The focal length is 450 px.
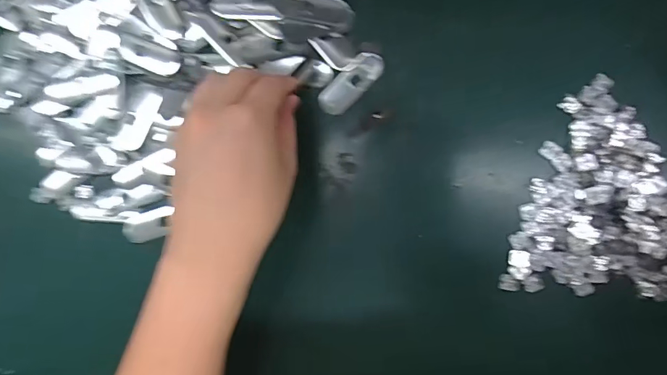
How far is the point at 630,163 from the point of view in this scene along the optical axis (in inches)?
11.14

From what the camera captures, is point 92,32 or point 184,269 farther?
point 92,32

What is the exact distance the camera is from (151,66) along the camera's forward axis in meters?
0.314

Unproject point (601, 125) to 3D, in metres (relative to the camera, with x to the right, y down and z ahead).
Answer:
(0.169, -0.039, 0.284)

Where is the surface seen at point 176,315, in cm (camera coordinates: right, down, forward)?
(-8.2, 6.7, 23.7)

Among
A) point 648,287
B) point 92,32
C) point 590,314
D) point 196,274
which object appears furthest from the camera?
point 590,314

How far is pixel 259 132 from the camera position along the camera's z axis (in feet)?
0.756

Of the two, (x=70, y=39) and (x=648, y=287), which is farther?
(x=70, y=39)

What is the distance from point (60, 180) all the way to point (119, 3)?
5.29 inches

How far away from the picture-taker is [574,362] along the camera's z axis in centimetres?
40.1

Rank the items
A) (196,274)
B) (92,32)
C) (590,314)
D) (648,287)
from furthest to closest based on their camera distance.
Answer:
(590,314) → (92,32) → (648,287) → (196,274)

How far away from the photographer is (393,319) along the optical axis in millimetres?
409

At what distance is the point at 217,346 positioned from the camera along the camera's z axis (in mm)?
253

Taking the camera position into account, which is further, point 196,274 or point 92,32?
point 92,32

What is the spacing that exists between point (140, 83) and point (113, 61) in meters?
0.024

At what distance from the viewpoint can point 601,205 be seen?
0.282 meters

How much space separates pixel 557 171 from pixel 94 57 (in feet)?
1.057

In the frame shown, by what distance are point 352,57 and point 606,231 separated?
198 millimetres

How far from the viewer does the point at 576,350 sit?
0.401 meters

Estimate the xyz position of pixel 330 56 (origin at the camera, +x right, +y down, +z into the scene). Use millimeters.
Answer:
(-2, -89, 306)

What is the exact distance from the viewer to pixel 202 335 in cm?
23.9

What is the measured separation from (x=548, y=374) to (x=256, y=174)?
34.5 cm

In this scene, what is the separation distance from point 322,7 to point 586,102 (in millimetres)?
182
